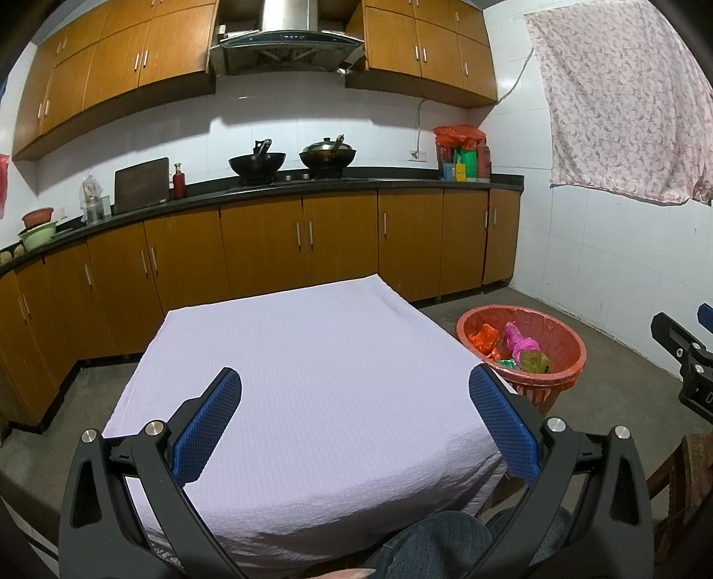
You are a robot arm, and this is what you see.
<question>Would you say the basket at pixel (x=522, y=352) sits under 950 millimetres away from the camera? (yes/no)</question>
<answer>yes</answer>
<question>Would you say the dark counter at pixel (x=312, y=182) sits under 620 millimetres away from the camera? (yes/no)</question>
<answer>no</answer>
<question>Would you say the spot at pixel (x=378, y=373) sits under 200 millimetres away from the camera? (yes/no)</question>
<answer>no</answer>
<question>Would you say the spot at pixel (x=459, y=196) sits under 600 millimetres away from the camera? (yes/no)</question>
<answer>no</answer>
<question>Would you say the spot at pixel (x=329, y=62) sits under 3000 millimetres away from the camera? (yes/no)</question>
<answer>yes</answer>
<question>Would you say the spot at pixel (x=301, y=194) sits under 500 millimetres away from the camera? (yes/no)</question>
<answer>no</answer>
